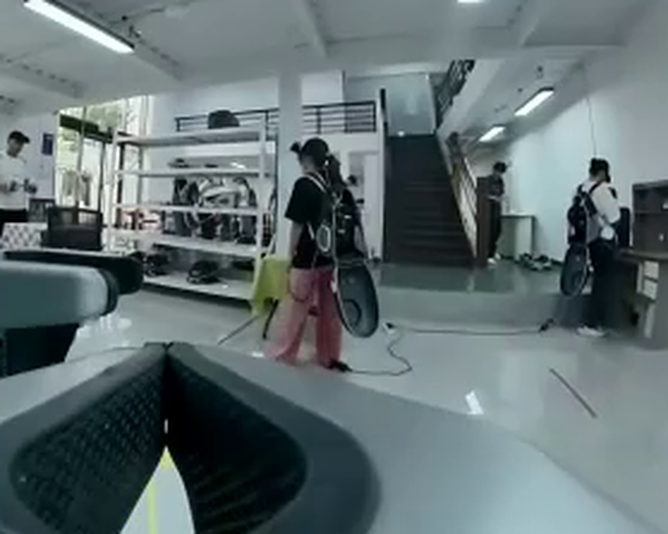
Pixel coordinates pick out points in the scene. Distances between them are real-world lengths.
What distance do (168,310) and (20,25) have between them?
3.32 m

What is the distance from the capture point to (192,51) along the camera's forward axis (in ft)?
11.24

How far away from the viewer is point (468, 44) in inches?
138.62

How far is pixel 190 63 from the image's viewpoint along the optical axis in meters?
3.72

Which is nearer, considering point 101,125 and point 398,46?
point 398,46

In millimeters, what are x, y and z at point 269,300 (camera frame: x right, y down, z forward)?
(-598, 330, 3575)

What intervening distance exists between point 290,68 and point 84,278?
4200 mm

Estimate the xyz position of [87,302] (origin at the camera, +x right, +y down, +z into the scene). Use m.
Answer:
(-0.128, 0.027, 0.168)

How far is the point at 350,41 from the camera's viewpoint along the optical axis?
3.61 metres

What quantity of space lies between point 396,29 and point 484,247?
3514mm

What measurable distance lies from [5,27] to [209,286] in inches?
140.88

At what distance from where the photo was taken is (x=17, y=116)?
3.48m

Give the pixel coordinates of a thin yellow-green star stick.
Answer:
[152, 518]

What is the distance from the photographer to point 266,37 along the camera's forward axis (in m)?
3.32

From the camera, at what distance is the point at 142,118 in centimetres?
445.5

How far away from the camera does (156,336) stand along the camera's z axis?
2.76 m

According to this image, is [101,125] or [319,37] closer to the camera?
[319,37]

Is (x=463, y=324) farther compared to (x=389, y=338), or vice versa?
(x=463, y=324)
